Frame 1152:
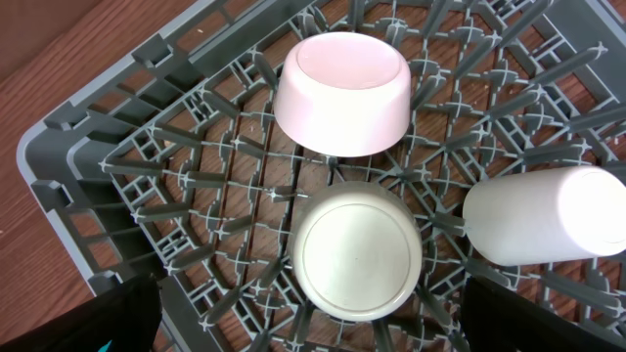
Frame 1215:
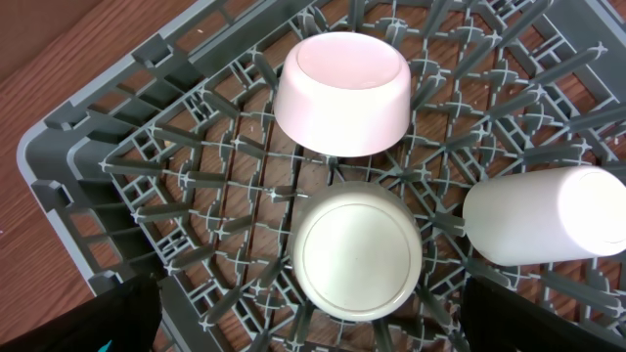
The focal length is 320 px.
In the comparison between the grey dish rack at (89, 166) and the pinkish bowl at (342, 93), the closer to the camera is the pinkish bowl.
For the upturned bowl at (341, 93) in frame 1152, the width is 10.1 centimeters.
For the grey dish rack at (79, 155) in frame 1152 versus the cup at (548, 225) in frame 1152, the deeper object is the grey dish rack.
